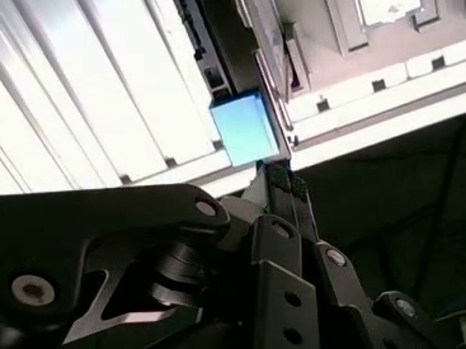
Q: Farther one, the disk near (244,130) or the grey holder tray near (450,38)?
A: the grey holder tray
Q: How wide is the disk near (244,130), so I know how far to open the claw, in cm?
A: 2.0 cm
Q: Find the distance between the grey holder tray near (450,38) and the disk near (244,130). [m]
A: 0.194 m
